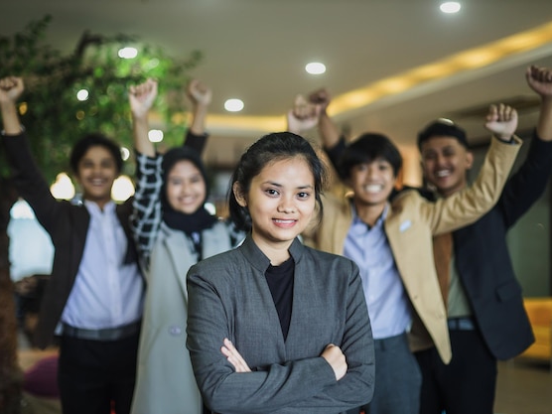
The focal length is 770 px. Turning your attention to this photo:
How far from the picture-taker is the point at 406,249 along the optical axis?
289 centimetres

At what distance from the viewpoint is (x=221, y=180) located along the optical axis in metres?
14.4

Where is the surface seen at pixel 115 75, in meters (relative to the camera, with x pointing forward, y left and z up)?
(5.44, 1.13, 0.92)

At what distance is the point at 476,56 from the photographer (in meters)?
6.97

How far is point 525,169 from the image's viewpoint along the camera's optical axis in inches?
121

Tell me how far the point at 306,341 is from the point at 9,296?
3.64 meters

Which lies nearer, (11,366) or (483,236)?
(483,236)

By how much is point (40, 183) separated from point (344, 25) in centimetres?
311

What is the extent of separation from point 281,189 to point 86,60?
5.06 meters

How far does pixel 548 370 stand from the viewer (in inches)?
209

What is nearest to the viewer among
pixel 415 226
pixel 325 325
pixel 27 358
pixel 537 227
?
pixel 325 325

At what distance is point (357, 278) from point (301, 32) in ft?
13.7

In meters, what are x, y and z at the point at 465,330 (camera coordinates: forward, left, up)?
(3.16, -0.77, -0.50)

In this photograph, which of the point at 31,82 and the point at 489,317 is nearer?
the point at 489,317

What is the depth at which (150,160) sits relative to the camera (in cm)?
307

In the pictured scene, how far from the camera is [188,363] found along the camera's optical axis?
2942 mm

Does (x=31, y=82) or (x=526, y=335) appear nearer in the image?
(x=526, y=335)

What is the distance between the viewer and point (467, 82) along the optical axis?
7.34 metres

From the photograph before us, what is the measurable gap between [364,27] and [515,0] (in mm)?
1100

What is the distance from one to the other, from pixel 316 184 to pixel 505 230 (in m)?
1.57

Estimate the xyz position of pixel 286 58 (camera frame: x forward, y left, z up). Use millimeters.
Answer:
(6650, -90, 1282)

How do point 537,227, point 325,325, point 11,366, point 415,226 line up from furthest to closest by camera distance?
point 537,227 > point 11,366 > point 415,226 > point 325,325

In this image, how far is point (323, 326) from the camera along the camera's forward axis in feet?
5.95
